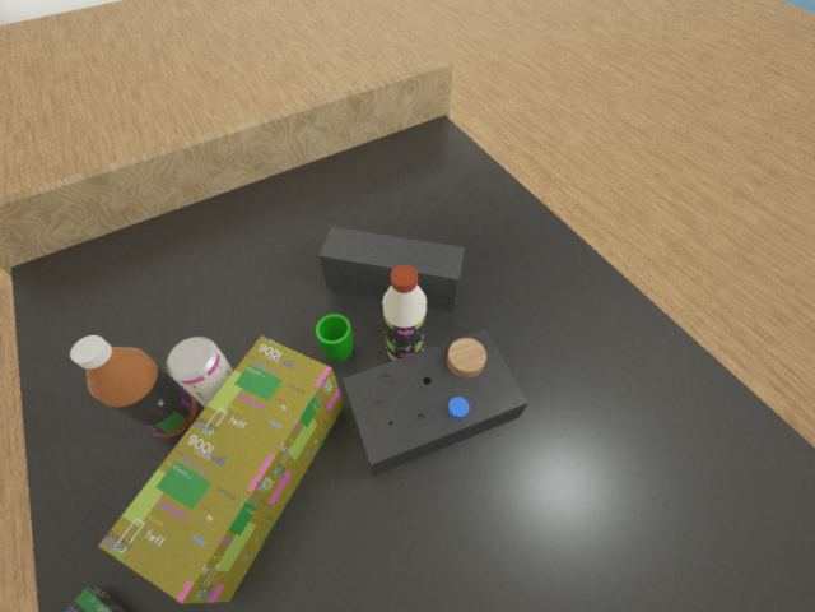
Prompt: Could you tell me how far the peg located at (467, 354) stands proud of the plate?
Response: approximately 18 millimetres

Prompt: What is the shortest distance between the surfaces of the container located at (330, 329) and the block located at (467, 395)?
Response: approximately 49 millimetres

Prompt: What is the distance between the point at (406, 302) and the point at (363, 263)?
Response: approximately 136 millimetres

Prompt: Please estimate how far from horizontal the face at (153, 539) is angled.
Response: approximately 0 deg

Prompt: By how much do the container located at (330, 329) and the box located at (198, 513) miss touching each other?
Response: approximately 47 millimetres

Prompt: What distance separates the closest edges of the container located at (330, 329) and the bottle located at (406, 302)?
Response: approximately 46 millimetres

